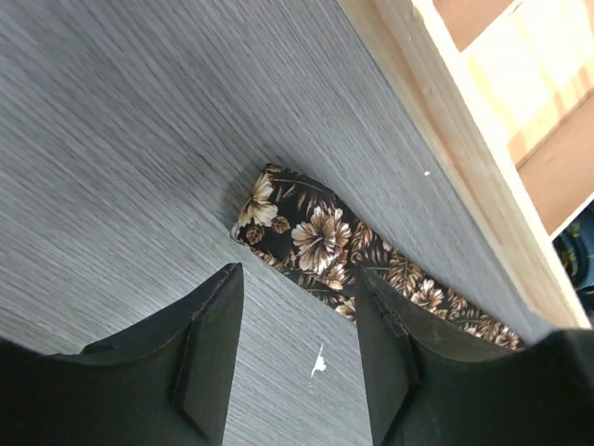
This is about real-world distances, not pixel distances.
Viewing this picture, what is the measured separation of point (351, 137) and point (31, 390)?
172 millimetres

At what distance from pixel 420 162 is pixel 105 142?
151mm

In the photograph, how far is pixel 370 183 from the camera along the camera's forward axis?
0.676ft

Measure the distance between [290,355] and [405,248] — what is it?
0.090m

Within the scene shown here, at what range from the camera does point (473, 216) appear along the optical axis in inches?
9.21

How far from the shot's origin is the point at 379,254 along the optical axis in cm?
21.5

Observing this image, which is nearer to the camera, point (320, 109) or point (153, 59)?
point (153, 59)

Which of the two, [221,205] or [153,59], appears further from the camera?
[221,205]

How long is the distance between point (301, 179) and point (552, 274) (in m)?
0.144

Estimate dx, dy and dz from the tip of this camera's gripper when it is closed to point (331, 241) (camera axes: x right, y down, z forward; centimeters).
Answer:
(1.6, -1.0, 3.6)

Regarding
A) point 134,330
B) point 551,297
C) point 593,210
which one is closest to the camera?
point 134,330

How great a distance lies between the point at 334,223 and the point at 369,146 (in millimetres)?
45

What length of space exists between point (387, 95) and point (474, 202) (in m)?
0.078

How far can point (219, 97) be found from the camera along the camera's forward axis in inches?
6.50

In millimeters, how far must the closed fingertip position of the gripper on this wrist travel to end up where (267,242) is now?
28

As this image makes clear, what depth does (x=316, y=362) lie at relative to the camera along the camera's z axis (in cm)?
23.9

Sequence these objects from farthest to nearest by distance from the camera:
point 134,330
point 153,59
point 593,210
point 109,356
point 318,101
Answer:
point 593,210
point 318,101
point 153,59
point 134,330
point 109,356

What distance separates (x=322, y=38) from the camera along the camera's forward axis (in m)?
0.171

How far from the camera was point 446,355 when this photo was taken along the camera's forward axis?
0.208 ft

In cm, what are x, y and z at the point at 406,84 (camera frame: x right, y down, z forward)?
(4.8, -6.1, 17.4)

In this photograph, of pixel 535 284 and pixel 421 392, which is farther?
pixel 535 284

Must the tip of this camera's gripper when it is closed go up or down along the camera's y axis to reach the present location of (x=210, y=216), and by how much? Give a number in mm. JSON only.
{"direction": "up", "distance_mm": 22}

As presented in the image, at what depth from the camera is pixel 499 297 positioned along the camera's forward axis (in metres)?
0.277

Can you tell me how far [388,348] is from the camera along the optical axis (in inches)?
3.52

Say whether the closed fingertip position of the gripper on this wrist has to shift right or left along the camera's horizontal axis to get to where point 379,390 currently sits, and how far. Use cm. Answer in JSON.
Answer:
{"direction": "right", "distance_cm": 2.1}

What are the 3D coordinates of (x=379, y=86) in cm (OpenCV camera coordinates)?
(3.9, -6.4, 18.8)

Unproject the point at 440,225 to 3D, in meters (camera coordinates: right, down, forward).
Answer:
(0.084, 0.001, 0.233)
